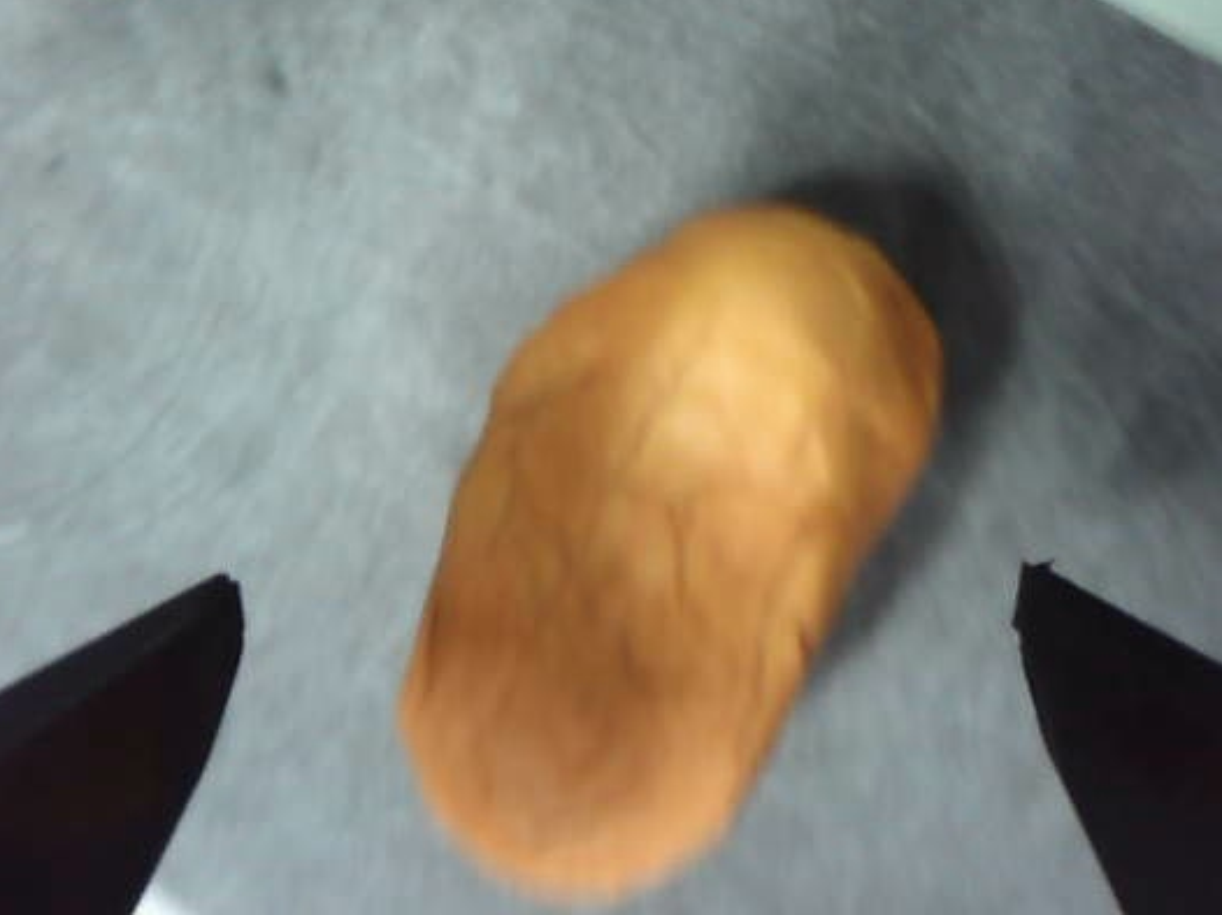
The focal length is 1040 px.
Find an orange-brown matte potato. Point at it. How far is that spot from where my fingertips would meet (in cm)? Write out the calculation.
Where the fingertips would meet: pixel (635, 605), depth ≈ 12.3 cm
Orange-brown matte potato: pixel (709, 433), depth ≈ 11.1 cm
Ahead = object depth − fingertip depth = 11.1 − 12.3 = -1.2 cm
Right of the fingertips ≈ 0.8 cm
Down from the fingertips ≈ -2.1 cm
Distance = √(ahead² + right² + down²) = √((-1.2)² + 0.8² + (-2.1)²) = 2.5 cm
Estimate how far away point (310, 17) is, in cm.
16.7
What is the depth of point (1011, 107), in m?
0.141
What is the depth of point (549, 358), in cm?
12.2
